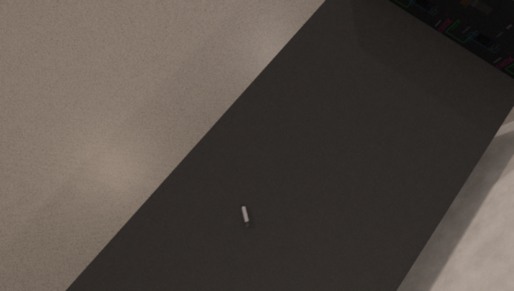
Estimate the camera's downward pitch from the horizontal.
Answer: approximately 75°
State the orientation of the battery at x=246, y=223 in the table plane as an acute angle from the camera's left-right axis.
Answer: approximately 76°
